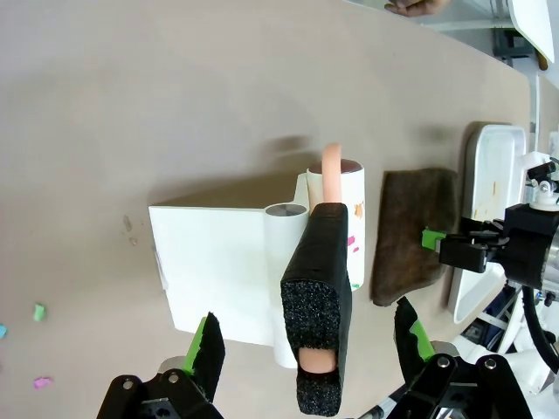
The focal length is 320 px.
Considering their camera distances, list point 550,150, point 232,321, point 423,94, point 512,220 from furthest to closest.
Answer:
point 550,150, point 423,94, point 512,220, point 232,321

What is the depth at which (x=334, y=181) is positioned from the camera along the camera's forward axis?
0.21 m

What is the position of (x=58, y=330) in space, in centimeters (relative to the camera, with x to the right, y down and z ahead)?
(-16.6, 8.7, 18.5)

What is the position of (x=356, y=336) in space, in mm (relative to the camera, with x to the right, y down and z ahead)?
(99, 157, 378)

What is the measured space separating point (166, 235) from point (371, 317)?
290 millimetres

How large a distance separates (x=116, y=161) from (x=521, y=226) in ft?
1.25

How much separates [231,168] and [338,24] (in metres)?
0.17

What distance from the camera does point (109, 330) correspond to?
0.21 metres

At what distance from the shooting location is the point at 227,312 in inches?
8.40

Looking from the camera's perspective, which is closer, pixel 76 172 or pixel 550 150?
pixel 76 172

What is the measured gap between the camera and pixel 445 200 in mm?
394

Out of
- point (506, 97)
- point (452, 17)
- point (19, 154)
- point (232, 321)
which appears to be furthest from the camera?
point (452, 17)

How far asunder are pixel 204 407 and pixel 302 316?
4.9 centimetres

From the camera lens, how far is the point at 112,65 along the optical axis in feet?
0.56

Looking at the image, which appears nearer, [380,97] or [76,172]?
[76,172]

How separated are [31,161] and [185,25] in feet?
0.45

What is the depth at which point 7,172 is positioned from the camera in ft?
0.48

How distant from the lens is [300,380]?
0.12 meters

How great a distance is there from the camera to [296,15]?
0.754 feet

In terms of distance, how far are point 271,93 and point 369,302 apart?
0.890 feet

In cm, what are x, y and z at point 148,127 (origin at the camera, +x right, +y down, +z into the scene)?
(-8.8, -5.8, 19.4)

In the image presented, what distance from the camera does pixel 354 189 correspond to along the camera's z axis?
0.23 meters
